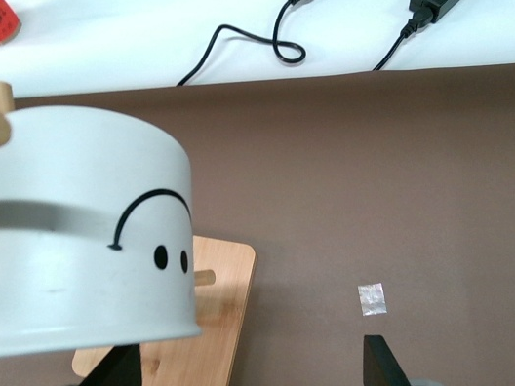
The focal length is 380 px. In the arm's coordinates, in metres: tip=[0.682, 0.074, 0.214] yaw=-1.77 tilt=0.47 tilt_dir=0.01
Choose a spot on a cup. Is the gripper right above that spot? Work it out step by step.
Cup: at (70, 227)
Spot straight below the gripper: (294, 347)
Gap right in the image ≈ -0.049 m
Gap up in the image ≈ 0.037 m
Image right, in the arm's axes = (cos(yaw), sin(yaw)) = (cos(-1.77), sin(-1.77)) = (-0.198, -0.980)
Image up, in the arm's axes = (-sin(yaw), cos(yaw)) = (0.980, -0.198)
Move = gap right × image right + gap up × image up = -0.049 × (-0.198, -0.980) + 0.037 × (0.980, -0.198) = (0.046, 0.041) m
New position = tip + move = (0.682, 0.074) + (0.046, 0.041) = (0.728, 0.115) m
Length of the move = √(0.046² + 0.041²) = 0.062 m
Lined up (within 0.02 m)? 0.062 ≥ 0.02, so no
